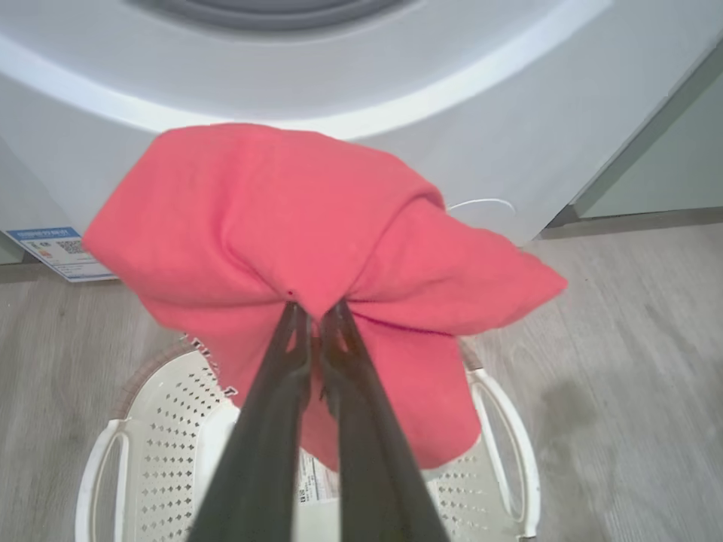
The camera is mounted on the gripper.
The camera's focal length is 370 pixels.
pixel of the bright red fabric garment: x=270, y=219
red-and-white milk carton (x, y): No red-and-white milk carton in this image
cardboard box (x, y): Cardboard box not found
